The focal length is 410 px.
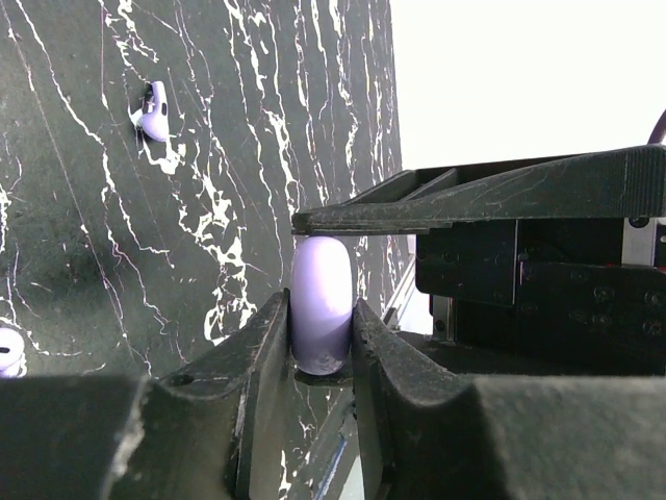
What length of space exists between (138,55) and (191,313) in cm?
14.9

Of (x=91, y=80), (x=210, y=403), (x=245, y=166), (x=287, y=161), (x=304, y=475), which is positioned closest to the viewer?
(x=210, y=403)

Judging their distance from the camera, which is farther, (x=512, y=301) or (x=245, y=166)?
(x=245, y=166)

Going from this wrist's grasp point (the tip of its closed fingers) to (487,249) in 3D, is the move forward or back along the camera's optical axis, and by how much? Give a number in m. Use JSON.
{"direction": "forward", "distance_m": 0.024}

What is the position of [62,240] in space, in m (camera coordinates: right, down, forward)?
(-0.117, -0.006, 0.180)

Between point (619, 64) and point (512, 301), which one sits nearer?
point (512, 301)

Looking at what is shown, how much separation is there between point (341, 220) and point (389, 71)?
566mm

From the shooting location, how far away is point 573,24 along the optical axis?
57.3cm

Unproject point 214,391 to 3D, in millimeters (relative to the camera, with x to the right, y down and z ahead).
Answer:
(-18, 23, 67)

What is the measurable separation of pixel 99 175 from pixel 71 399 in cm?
19.1

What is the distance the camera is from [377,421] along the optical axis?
7.0 cm

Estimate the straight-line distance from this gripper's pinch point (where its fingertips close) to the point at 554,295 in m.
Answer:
0.09

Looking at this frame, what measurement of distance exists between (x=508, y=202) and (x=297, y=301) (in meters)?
0.08

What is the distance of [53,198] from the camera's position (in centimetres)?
17.6

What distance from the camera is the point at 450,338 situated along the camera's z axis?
19.8cm

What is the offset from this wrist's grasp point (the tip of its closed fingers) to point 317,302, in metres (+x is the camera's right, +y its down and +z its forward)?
(0.000, -0.004, -0.024)

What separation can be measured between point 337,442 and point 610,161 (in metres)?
0.45

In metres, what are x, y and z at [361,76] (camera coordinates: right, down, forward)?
(0.046, -0.224, 0.518)

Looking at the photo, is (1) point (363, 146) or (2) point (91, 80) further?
(1) point (363, 146)

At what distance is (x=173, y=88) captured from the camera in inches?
9.28

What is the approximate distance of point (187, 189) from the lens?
250 mm

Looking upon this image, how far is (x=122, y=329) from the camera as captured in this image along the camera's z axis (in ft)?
0.69

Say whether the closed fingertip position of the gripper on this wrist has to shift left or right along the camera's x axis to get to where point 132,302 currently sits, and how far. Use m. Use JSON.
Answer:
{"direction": "left", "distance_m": 0.100}

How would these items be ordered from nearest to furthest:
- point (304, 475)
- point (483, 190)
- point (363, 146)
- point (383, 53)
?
point (483, 190) → point (304, 475) → point (363, 146) → point (383, 53)

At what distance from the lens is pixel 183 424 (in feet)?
0.15

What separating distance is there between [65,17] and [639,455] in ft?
0.77

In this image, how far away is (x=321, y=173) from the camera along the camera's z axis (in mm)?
420
